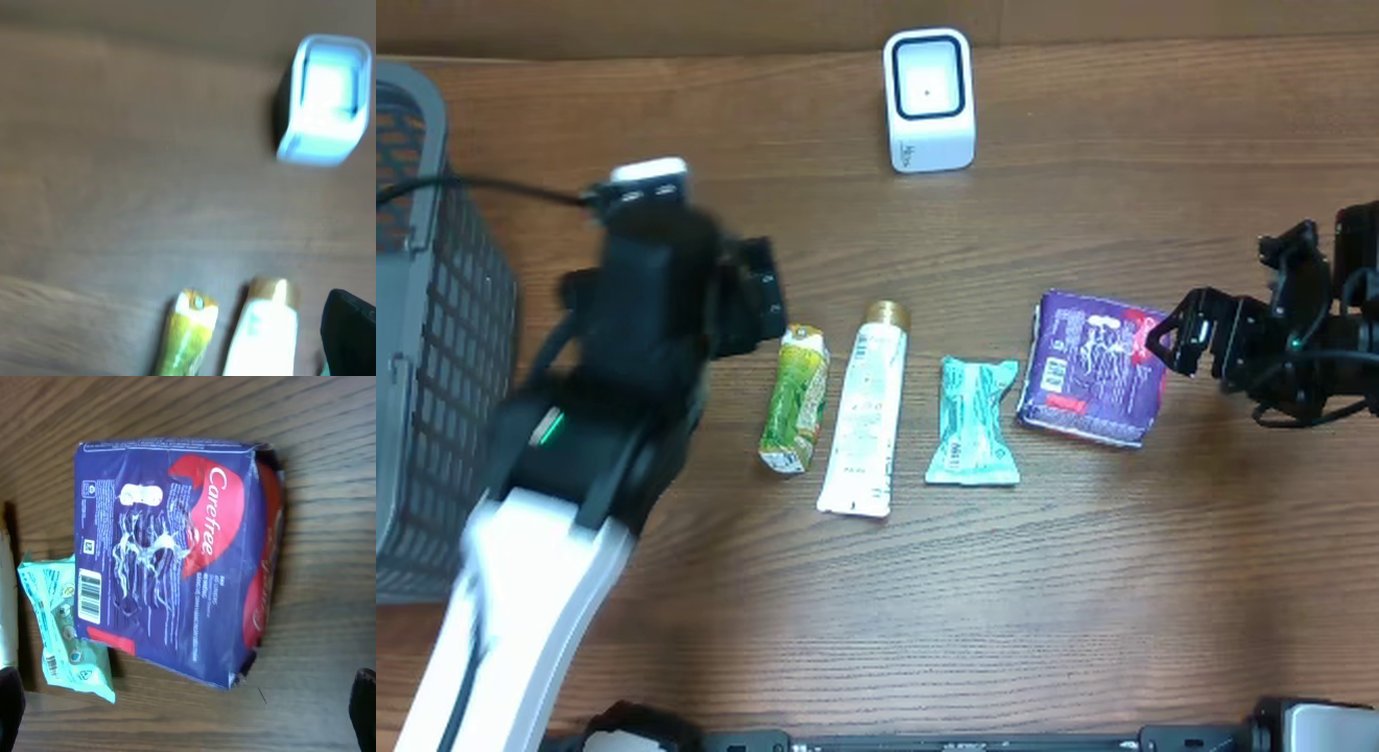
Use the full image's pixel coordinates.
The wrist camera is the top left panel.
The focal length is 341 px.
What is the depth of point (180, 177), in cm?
43.3
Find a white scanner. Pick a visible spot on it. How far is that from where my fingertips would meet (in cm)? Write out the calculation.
Where the fingertips would meet: at (134, 308), depth ≈ 9.5 cm
White scanner: at (325, 99), depth ≈ 40.6 cm
Ahead = object depth − fingertip depth = 40.6 − 9.5 = 31.1 cm
Right of the fingertips ≈ 22.6 cm
Down from the fingertips ≈ -14.1 cm
Straight-line distance = √(ahead² + right² + down²) = √(31.1² + 22.6² + (-14.1)²) = 40.9 cm
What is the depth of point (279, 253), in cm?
39.5
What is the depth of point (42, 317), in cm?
35.2
